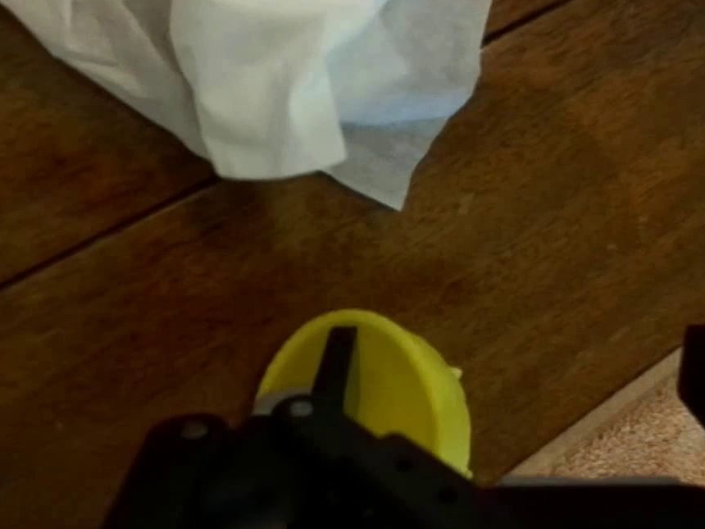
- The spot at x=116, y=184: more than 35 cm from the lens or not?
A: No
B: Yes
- A
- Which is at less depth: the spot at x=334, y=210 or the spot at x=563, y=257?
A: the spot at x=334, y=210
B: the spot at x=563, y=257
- A
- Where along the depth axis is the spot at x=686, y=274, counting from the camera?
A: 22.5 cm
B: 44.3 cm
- A
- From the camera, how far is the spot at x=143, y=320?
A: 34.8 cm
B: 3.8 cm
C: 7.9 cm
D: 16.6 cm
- D
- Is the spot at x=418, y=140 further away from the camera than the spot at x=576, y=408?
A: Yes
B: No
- B
